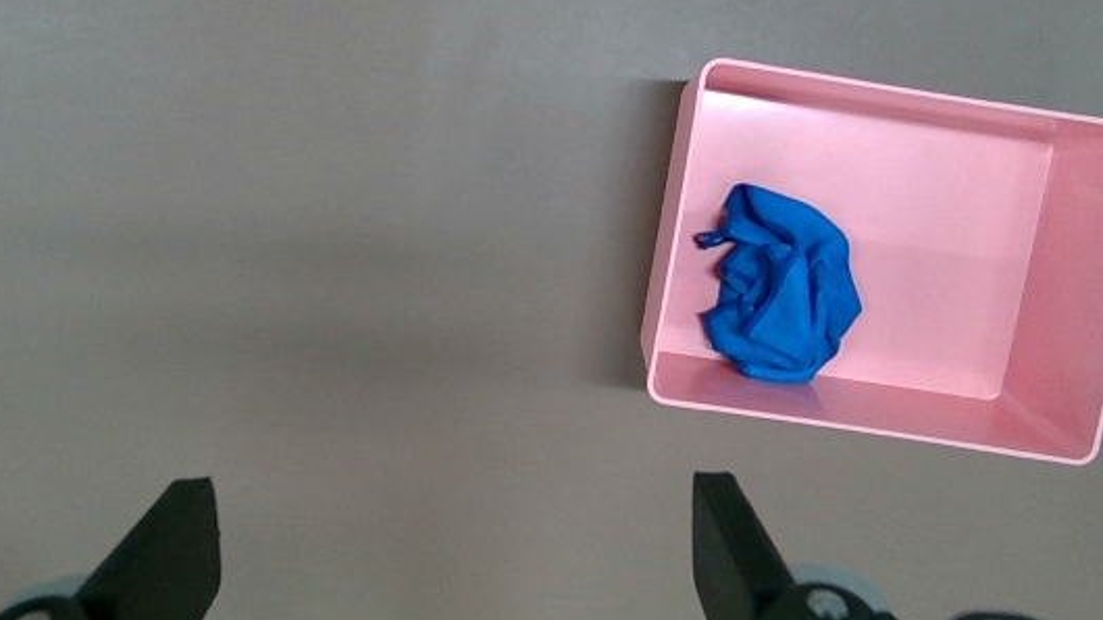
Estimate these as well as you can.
The real-world distance between the pink bin near (1085, 319) and the blue wad near (783, 283) is approximately 8.5 in.
The blue wad is roughly 5.3 in across.
